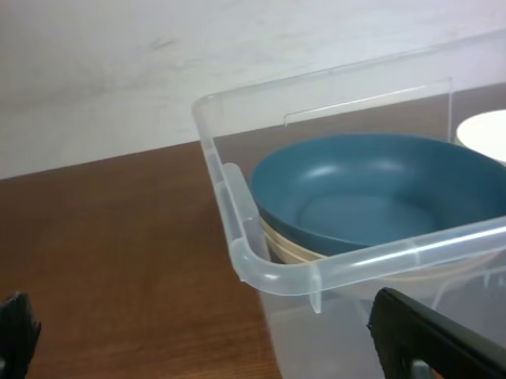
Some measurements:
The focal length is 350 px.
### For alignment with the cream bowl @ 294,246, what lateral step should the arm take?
The left/right displacement of the cream bowl @ 294,246 relative to the tool tip is 6 cm right.

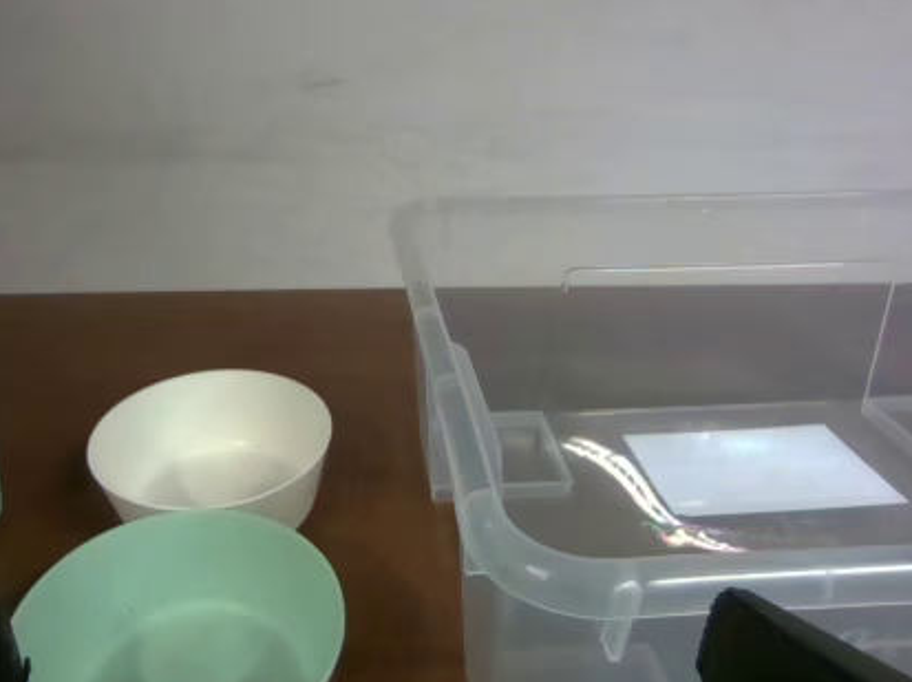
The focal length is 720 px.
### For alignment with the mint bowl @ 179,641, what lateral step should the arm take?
The left/right displacement of the mint bowl @ 179,641 relative to the tool tip is 8 cm left.

